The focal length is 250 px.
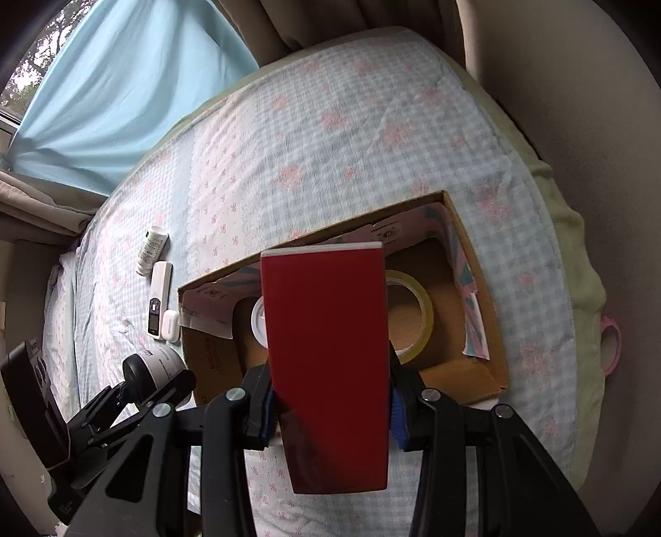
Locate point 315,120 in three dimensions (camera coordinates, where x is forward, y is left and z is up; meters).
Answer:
(0.363, 0.026, 0.272)

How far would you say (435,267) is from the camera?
26.4 centimetres

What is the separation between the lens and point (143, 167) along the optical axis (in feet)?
1.81

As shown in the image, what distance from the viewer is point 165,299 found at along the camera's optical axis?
1.379 ft

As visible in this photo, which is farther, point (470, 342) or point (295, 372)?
point (470, 342)

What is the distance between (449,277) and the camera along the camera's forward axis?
0.842 feet

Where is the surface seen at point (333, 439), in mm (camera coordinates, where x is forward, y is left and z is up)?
(80, -1, -58)

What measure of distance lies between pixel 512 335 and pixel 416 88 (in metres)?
0.39

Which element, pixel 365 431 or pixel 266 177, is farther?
pixel 266 177

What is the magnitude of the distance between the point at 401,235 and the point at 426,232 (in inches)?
1.29

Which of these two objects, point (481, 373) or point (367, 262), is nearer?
point (367, 262)

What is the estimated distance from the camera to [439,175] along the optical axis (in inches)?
11.01

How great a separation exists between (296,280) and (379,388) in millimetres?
46

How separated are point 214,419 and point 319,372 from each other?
3.8 cm

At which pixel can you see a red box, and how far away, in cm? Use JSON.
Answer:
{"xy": [326, 364], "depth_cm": 8.0}

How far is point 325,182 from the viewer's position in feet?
1.10

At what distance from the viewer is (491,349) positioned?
16.2 cm

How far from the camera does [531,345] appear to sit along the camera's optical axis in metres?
0.21
